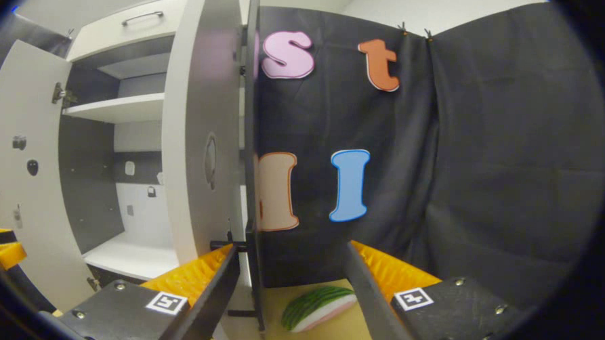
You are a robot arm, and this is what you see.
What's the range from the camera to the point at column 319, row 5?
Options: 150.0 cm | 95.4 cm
150.0 cm

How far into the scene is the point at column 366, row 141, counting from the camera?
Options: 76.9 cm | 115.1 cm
76.9 cm

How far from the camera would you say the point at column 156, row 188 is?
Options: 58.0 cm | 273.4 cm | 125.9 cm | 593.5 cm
58.0 cm

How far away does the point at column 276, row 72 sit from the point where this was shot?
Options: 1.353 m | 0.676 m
0.676 m

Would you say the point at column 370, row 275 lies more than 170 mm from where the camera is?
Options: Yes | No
No

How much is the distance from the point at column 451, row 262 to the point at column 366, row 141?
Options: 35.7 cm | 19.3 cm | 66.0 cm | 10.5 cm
66.0 cm

